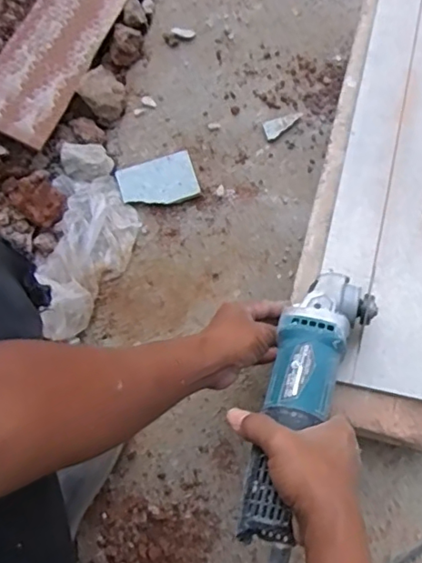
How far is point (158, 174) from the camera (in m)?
0.743
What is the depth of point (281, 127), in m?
0.775
